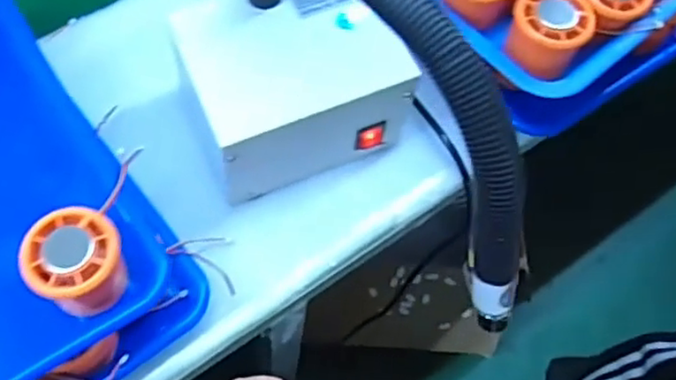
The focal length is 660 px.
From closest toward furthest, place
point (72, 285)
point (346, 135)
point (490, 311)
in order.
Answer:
point (72, 285) < point (490, 311) < point (346, 135)

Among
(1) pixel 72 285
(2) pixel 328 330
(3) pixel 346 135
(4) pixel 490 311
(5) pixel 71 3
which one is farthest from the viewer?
(2) pixel 328 330

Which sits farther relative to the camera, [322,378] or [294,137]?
[322,378]

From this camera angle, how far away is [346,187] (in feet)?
1.91

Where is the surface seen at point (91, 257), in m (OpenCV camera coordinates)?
(-0.149, 0.041, 0.394)

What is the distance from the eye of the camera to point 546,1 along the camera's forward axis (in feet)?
1.65

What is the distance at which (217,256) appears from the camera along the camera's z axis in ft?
1.73

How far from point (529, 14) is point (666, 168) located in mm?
991

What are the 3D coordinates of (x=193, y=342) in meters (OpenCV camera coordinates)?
(-0.109, 0.116, 0.502)

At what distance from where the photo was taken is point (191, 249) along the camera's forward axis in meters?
0.51

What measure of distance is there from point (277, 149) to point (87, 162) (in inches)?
5.61

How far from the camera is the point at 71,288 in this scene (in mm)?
384

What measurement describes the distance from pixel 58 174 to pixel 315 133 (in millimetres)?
194

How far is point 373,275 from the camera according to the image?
3.167 feet

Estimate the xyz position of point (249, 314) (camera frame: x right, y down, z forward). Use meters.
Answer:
(-0.070, 0.097, 0.522)

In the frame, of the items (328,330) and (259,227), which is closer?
(259,227)

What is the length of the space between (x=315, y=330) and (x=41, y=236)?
632mm

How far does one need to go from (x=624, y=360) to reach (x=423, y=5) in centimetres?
72.3

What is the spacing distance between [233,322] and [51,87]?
0.23 meters

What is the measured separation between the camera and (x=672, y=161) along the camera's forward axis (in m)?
1.34

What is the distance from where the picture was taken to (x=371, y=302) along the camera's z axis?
38.32 inches

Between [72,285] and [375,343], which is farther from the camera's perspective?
[375,343]

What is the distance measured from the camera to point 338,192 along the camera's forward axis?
1.907ft
